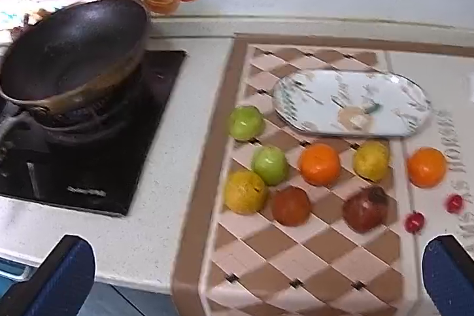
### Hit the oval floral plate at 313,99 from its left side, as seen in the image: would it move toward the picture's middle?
no

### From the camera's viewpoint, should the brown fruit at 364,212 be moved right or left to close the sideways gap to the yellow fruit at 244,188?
left

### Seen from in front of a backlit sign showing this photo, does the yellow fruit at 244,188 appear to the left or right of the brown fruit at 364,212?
left

